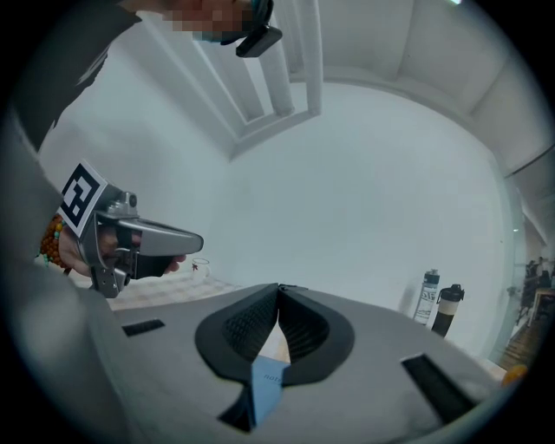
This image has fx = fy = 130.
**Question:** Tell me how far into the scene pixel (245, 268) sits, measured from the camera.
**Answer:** Approximately 23 inches.

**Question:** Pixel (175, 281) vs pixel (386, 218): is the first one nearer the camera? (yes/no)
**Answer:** yes

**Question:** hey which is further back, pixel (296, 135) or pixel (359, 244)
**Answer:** Pixel (296, 135), by depth.

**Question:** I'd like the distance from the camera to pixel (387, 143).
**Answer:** 22 inches from the camera.

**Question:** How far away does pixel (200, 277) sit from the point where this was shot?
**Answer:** Its depth is about 20 inches.

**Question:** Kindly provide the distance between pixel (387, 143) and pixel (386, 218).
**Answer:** Around 19 inches, point to point.

